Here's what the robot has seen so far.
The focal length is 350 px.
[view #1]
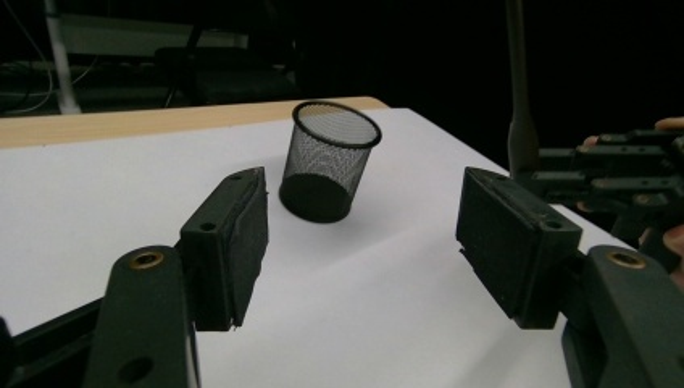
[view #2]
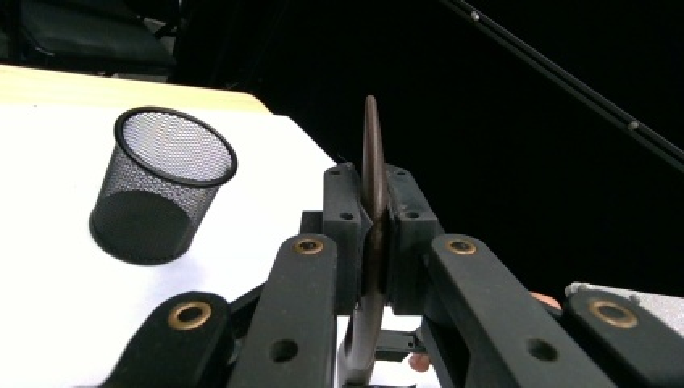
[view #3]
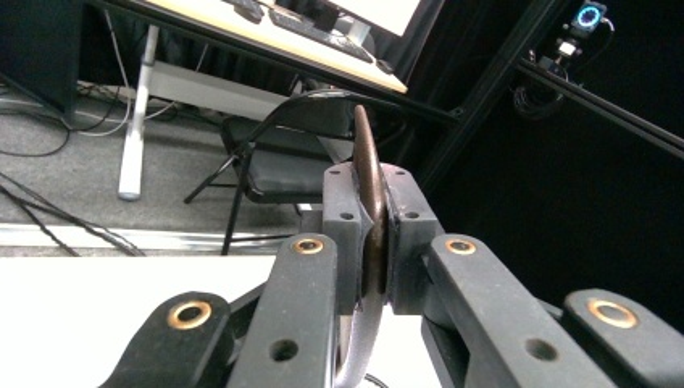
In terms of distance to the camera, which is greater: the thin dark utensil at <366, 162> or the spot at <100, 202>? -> The spot at <100, 202>
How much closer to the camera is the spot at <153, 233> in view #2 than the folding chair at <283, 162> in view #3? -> 33.6 inches
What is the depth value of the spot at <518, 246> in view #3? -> About 47.9 inches
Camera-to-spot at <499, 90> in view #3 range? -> About 49.1 inches
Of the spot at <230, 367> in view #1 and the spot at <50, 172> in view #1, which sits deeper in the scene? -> The spot at <50, 172> in view #1
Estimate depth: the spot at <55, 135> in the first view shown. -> About 15.5 inches
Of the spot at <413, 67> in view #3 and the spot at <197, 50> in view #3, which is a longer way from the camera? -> The spot at <197, 50> in view #3
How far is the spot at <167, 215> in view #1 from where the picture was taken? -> About 12.6 inches
